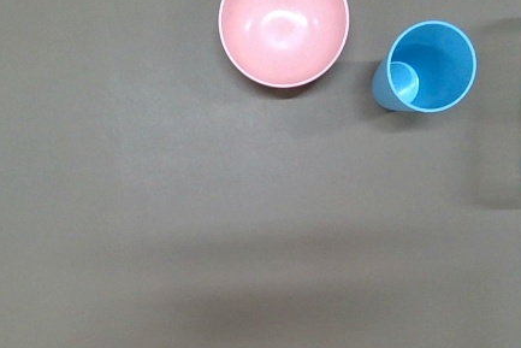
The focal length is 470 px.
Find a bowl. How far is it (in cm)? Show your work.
Pixel: (284, 15)
Edges: (219, 20), (348, 20)
Apparent size = 348 - 219 = 129 px
Physical size ≈ 13.6 cm
Depth = focal length × physical size / apparent size = 470 × 13.6 / 129 = 49.6 cm
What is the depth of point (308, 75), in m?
0.50
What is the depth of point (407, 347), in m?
0.57
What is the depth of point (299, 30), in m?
0.52
